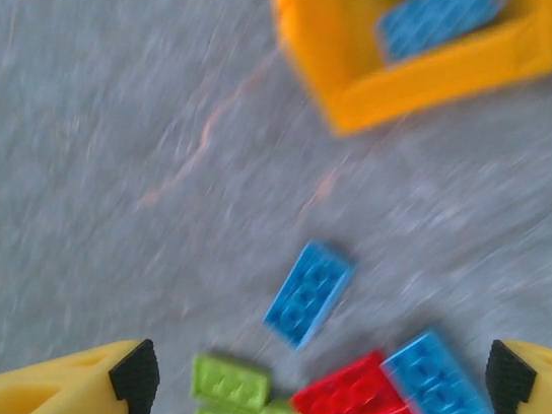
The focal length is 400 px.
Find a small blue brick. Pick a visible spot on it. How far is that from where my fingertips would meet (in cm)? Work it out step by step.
Where the fingertips would meet: pixel (321, 357), depth ≈ 9.3 cm
Small blue brick: pixel (321, 273), depth ≈ 24.9 cm
Forward = object depth - fingertip depth = 24.9 - 9.3 = 15.6 cm
Right of the fingertips ≈ 0.0 cm
Down from the fingertips ≈ 0.5 cm
Straight-line distance = √(forward² + right² + down²) = √(15.6² + 0.0² + 0.5²) = 15.6 cm
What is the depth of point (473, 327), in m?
0.230
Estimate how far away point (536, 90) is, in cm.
21.7
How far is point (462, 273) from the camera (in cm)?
23.3
